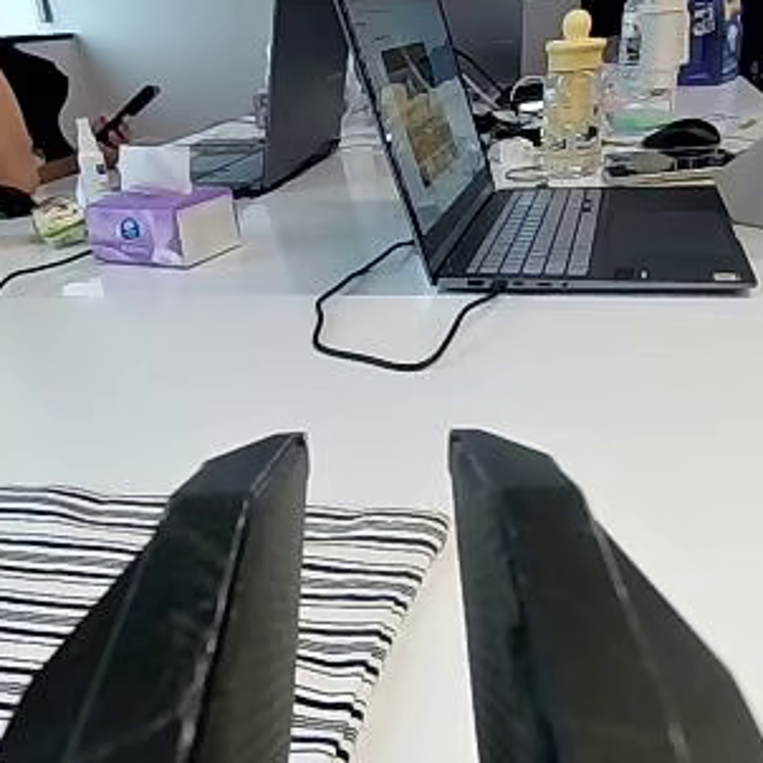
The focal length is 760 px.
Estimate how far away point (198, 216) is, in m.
0.746
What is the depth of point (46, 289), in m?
0.720
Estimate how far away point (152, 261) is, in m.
0.765
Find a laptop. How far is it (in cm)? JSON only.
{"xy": [552, 238], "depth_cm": 70.3}
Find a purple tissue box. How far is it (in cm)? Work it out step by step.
Pixel: (135, 226)
Edge pixels: (90, 233), (236, 224)
Size in the image = sqrt((236 - 90)^2 + (233 - 224)^2) = 146 px
True size: about 14.4 cm
Distance from the camera = focal length * true size / size in the image = 760 * 14.4 / 146 = 75.0 cm
